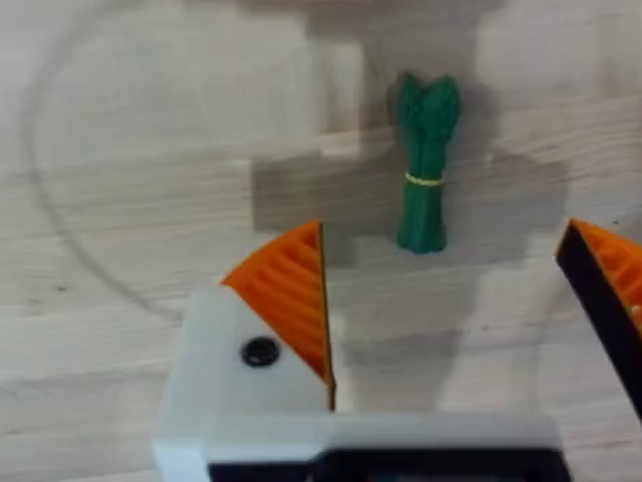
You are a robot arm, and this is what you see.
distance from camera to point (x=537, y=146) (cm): 29.0
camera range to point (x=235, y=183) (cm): 29.5
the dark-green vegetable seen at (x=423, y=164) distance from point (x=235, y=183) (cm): 11.0
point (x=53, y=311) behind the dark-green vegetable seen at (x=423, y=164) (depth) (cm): 4.1
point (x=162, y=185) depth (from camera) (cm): 29.6
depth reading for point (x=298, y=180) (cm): 29.5
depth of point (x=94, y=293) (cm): 31.0
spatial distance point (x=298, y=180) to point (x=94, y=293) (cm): 14.6
